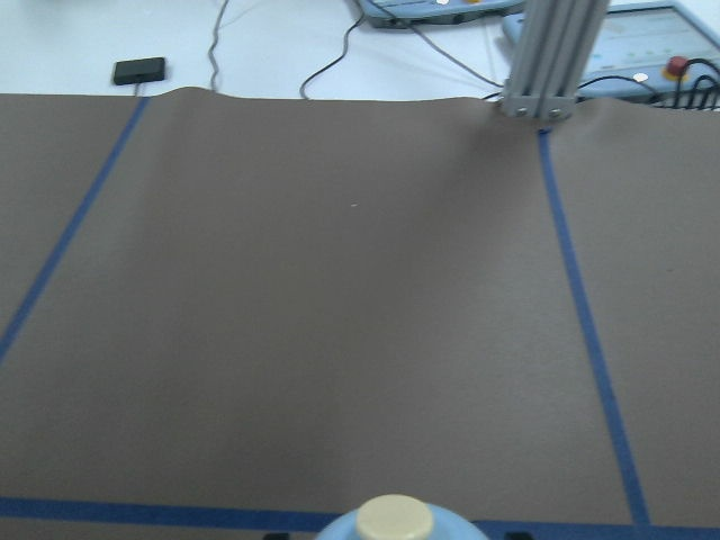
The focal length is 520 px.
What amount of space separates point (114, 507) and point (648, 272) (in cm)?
39.0

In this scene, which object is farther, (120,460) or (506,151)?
(506,151)

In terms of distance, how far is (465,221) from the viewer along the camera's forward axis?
16.75 inches

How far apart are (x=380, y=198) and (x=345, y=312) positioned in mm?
120

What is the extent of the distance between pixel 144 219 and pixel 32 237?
0.088 meters

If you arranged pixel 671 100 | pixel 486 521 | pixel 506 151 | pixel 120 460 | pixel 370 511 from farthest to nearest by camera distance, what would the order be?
pixel 671 100 → pixel 506 151 → pixel 120 460 → pixel 486 521 → pixel 370 511

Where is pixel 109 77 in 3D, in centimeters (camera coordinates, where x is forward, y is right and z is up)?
(75.7, -36.4, 28.4)

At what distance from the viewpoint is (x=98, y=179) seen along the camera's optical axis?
18.10 inches

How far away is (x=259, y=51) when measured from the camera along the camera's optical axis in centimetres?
79.7

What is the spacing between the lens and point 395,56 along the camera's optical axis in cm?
78.5

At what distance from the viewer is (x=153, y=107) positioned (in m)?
0.525

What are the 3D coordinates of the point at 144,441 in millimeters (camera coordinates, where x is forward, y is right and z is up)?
(312, -129, -101)

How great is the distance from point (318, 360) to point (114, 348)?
0.139 metres

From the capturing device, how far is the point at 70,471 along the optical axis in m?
0.301

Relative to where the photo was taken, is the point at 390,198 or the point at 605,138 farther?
the point at 605,138

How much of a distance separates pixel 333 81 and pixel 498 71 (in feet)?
0.792

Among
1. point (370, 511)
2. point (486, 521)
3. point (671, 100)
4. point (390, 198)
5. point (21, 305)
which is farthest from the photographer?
point (671, 100)

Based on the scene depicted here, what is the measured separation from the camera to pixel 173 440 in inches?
12.29

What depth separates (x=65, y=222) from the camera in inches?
16.78

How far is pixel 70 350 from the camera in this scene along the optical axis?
1.153 feet

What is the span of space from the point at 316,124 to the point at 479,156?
15.9 cm

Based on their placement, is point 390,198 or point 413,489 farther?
point 390,198

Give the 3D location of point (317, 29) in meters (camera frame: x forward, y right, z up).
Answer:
(0.835, -0.067, 0.388)
